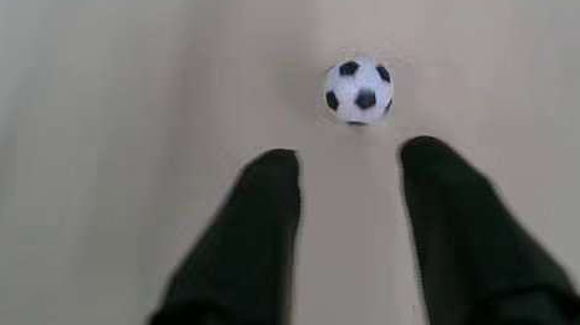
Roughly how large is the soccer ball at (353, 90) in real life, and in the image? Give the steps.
Physical span ≈ 2.5 cm
Endpoints: (324, 90), (393, 90)
Span in the image = 393 - 324 = 69 px
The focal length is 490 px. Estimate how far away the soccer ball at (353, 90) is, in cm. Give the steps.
Depth = focal length * physical span / span in the image = 490 * 2.5 / 69 = 17.8 cm
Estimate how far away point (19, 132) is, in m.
0.180
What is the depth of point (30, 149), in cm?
17.6
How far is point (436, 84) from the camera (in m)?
0.196
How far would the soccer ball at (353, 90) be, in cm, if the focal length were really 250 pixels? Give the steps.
Depth = focal length * physical span / span in the image = 250 * 2.5 / 69 = 9.1 cm
